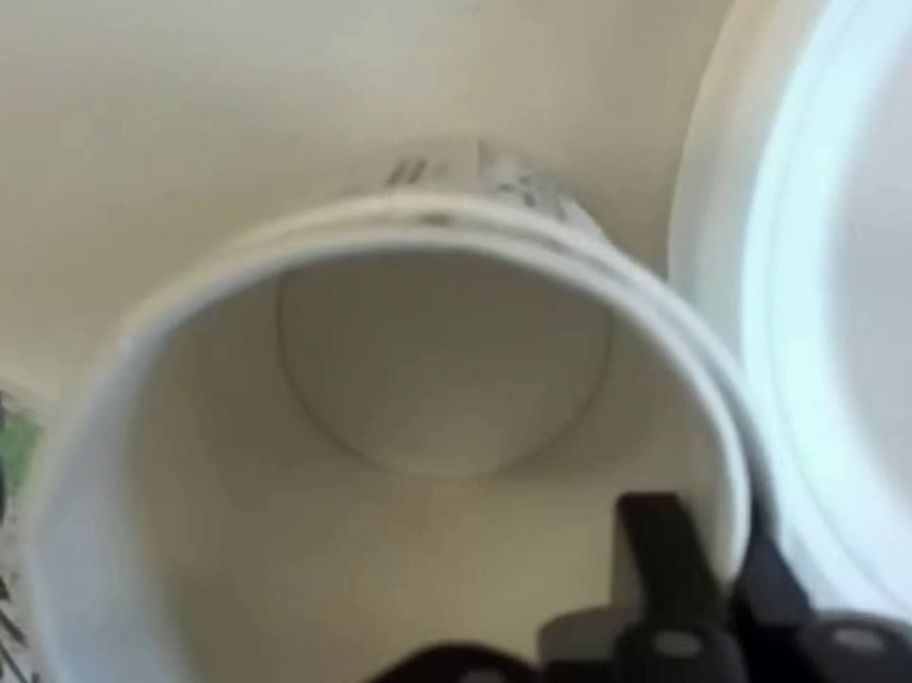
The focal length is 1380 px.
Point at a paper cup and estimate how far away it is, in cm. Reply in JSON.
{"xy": [368, 417], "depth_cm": 25.7}
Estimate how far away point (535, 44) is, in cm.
25.3
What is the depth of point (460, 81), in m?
0.255
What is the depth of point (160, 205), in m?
0.266
